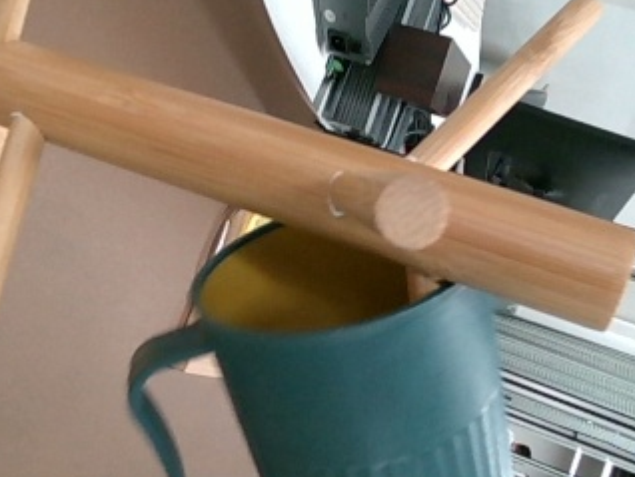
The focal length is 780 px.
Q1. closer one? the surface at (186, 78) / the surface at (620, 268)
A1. surface at (620, 268)

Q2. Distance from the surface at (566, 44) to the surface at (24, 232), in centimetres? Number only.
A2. 33.2

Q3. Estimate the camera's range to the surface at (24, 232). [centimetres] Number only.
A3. 44.2

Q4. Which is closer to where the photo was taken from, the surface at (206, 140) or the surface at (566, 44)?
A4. surface at (206, 140)

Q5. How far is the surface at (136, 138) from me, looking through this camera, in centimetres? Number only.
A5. 19.0

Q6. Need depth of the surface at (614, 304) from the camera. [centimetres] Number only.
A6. 16.7

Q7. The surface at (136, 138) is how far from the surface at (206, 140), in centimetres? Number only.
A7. 1.9

